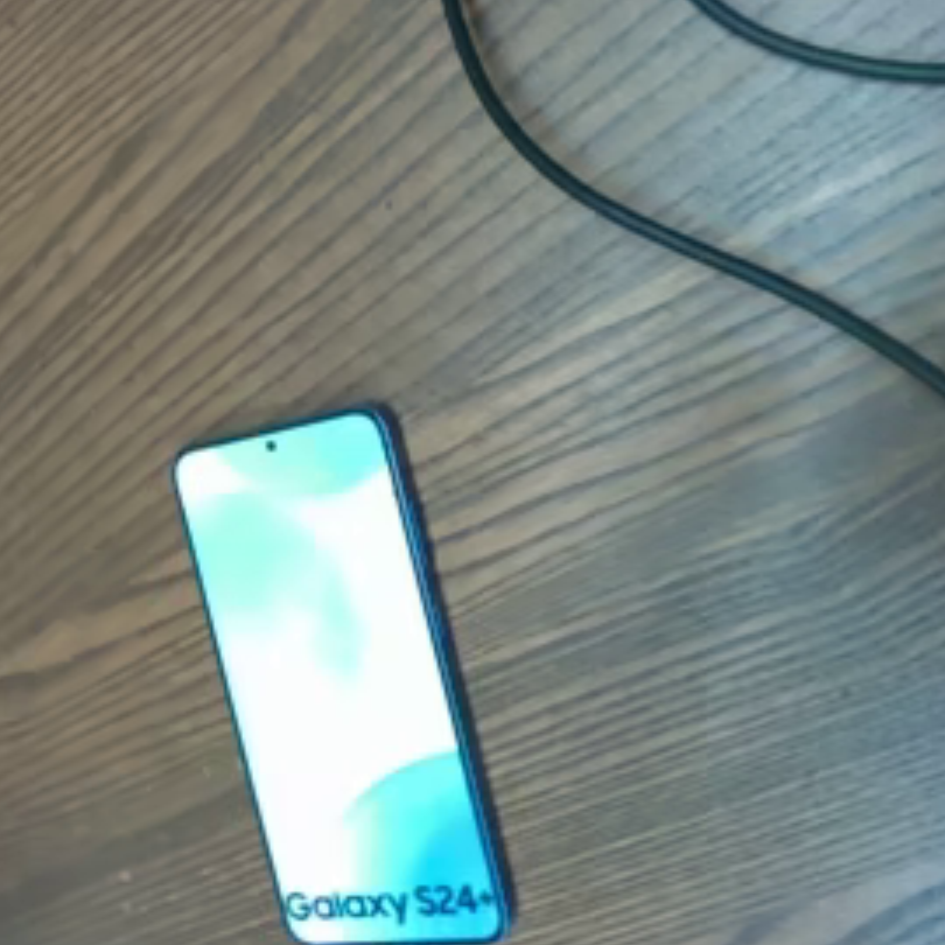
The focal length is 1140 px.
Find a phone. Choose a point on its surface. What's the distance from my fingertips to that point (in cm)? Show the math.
Where the fingertips would meet: at (470, 807), depth ≈ 9.5 cm
Phone: at (299, 512), depth ≈ 33.5 cm
Forward = object depth − fingertip depth = 33.5 − 9.5 = 24.0 cm
Right of the fingertips ≈ -5.1 cm
Down from the fingertips ≈ 0.1 cm
Total distance = √(forward² + right² + down²) = √(24.0² + (-5.1)² + 0.1²) = 24.5 cm
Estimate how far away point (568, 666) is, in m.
0.320
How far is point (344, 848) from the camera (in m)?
0.342
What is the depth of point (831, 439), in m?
0.289
